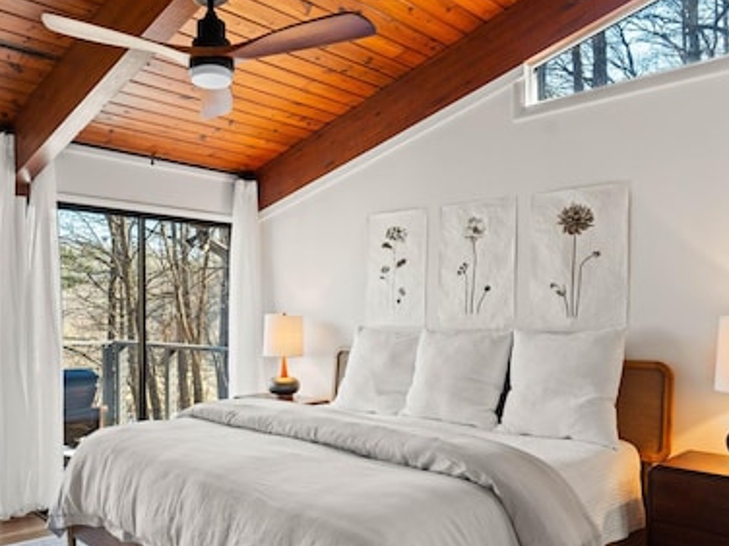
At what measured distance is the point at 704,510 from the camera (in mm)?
2725

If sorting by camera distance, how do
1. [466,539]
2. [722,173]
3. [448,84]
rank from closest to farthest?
[466,539]
[722,173]
[448,84]

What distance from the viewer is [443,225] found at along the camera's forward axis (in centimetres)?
434

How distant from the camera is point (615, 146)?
12.0 ft

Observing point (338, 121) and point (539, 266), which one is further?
point (338, 121)

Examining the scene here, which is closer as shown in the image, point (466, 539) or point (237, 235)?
point (466, 539)

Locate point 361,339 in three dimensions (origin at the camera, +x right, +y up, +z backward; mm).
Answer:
(-28, -443, -4361)

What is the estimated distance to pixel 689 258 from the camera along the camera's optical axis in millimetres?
3381

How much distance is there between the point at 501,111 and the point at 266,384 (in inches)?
109

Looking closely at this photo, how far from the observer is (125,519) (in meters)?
2.56

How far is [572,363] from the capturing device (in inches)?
132

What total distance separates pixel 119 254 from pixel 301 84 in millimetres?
1810

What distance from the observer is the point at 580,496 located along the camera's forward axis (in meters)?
2.68

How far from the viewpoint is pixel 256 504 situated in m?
2.09

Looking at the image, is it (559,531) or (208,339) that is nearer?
(559,531)

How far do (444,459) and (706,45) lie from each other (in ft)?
7.99

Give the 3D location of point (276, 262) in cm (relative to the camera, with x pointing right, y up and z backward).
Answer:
(-73, 8, -544)

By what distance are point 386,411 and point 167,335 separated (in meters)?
2.01

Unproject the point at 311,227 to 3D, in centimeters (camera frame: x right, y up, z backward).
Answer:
(-42, 34, -517)

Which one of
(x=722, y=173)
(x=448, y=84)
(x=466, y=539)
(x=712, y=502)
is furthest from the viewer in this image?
(x=448, y=84)

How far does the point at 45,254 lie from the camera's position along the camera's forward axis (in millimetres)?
4166

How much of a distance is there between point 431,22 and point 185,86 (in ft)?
4.95

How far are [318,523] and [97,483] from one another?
1363mm
